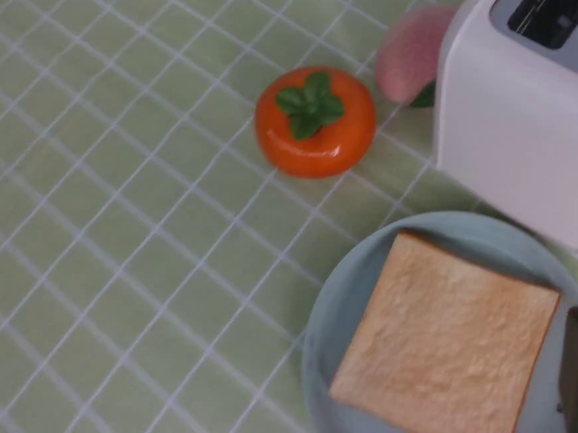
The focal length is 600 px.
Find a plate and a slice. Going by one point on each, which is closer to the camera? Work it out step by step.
Plate: pixel (481, 239), depth ~ 42.9 cm
Slice: pixel (434, 372), depth ~ 37.6 cm
Depths: 37.6 < 42.9
Closer to the camera: slice
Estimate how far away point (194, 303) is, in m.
0.460
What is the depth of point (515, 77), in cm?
30.3
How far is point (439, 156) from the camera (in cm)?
40.3
